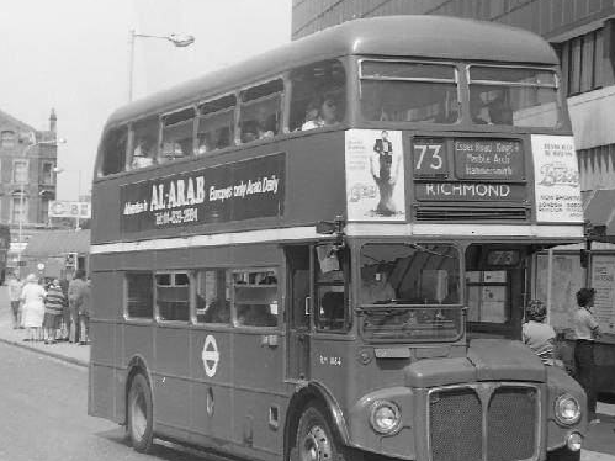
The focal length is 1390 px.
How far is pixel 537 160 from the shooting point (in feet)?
38.4

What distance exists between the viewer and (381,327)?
11132 mm

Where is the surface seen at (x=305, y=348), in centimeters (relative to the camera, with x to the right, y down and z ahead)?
(-2, 101, 1187)

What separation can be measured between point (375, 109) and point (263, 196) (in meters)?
1.86

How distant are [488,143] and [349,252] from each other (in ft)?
5.03

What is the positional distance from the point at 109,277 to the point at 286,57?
5455 mm

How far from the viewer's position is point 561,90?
12.1 metres

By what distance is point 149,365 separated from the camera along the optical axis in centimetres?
1565

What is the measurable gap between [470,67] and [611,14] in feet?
82.0

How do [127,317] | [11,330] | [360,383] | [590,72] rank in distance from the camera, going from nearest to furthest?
[360,383] → [127,317] → [590,72] → [11,330]

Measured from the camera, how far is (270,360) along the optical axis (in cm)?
1251

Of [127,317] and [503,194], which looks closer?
[503,194]

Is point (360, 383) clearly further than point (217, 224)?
No

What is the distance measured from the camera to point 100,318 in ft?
56.8

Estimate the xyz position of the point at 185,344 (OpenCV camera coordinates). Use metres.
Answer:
(-1.29, 1.20, 14.64)

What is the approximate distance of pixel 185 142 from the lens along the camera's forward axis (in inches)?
578

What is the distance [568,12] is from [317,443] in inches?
1127

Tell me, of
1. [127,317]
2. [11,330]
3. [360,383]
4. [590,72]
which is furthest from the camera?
[11,330]

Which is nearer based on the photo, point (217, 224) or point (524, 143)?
point (524, 143)

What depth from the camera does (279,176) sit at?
40.5 feet

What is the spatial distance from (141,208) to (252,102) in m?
3.26

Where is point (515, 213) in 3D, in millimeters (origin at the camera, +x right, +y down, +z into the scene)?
(1754, -140, 11623)

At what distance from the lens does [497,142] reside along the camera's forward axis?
11561 millimetres
